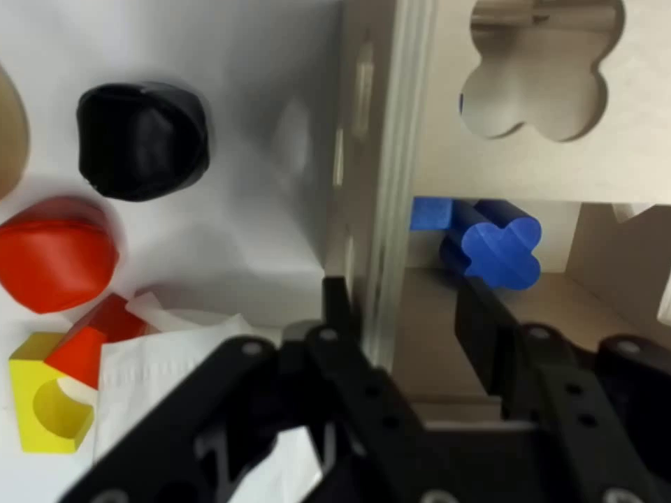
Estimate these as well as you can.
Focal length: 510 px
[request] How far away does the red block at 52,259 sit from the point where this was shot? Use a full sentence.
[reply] The distance between the camera and the red block at 52,259 comes out to 22.5 cm.
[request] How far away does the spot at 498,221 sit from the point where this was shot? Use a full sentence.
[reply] The distance between the camera and the spot at 498,221 comes out to 25.1 cm.
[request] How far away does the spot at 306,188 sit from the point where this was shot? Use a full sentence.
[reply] The distance between the camera and the spot at 306,188 comes out to 26.8 cm.
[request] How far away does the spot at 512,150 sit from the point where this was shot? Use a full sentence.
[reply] The distance between the camera and the spot at 512,150 comes out to 12.7 cm.
